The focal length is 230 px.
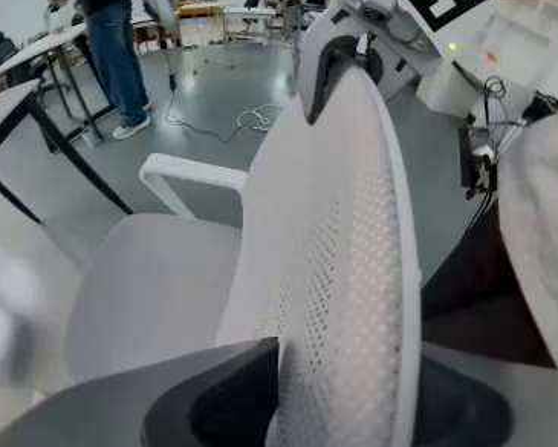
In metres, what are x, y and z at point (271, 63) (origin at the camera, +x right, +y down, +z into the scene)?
(-0.155, -1.880, 2.452)

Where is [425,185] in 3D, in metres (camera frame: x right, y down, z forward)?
(0.967, -0.259, 1.327)

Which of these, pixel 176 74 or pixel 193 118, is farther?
pixel 176 74

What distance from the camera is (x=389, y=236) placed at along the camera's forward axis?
0.285 feet

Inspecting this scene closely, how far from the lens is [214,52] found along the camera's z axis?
8.761 feet

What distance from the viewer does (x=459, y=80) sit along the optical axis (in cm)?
165.7

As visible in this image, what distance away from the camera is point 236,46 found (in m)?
2.87

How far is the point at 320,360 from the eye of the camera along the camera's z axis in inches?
3.63

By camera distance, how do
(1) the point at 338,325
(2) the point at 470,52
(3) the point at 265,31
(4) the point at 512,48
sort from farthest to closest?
(3) the point at 265,31 > (2) the point at 470,52 > (4) the point at 512,48 > (1) the point at 338,325

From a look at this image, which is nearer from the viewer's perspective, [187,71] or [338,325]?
[338,325]

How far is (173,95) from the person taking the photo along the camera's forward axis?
1.89m

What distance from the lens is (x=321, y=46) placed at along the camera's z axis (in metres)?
0.15

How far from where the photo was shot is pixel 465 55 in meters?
1.57

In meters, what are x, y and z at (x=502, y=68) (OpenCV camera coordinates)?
(2.067, -1.568, 1.335)

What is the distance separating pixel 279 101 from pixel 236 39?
2.28 meters

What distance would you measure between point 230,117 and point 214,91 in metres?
0.53

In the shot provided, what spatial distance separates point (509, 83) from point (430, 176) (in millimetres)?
1361

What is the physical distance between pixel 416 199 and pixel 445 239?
12.19 inches

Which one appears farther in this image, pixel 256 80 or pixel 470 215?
pixel 256 80

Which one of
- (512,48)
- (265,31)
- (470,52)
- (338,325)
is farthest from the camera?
(265,31)

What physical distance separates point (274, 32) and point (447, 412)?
13.735 ft

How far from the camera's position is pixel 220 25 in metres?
2.82

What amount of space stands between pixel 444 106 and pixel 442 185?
4.277 feet
